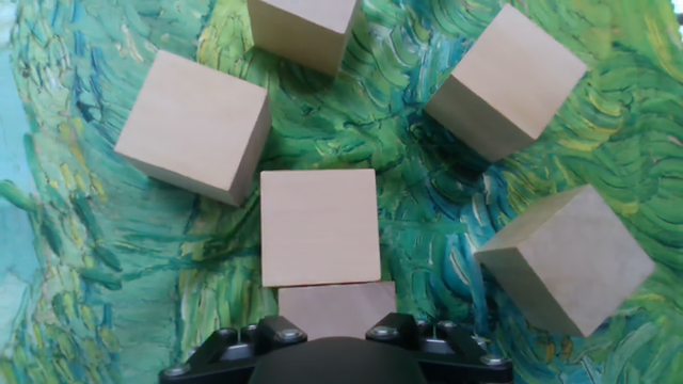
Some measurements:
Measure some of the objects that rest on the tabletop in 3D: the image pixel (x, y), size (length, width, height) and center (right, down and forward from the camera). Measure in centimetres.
wooden cube: [194, 127]; [6.4, 6.1, 5.7]; [-7.7, -3.0, 27.4] cm
wooden cube: [568, 261]; [6.1, 6.0, 5.9]; [12.5, 4.0, 28.5] cm
wooden cube: [503, 94]; [6.1, 6.0, 5.8]; [9.7, -6.2, 29.9] cm

